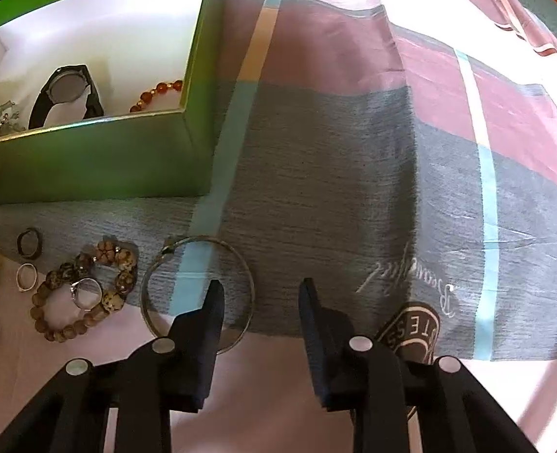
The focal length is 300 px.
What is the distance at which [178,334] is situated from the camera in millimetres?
85

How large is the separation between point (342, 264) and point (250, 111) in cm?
10.8

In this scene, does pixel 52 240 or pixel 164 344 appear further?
pixel 52 240

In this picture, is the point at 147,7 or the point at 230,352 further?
the point at 147,7

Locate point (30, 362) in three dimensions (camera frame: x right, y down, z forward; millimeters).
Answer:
(-147, 85, 120)

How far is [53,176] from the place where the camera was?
0.121 metres

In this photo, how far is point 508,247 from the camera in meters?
0.166

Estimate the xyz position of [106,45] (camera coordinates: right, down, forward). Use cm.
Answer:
(-14.7, -15.6, 19.3)

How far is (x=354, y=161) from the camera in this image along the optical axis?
0.173 metres

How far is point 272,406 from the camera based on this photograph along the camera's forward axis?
13.0 cm

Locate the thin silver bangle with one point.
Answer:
(197, 290)

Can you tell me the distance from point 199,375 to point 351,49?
0.753 feet

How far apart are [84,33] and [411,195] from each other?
0.309 metres

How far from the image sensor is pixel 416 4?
248 mm

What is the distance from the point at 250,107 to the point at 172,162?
80 millimetres

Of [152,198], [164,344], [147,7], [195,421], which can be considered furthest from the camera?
[147,7]

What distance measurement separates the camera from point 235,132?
6.84 inches

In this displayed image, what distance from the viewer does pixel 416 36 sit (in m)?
0.224
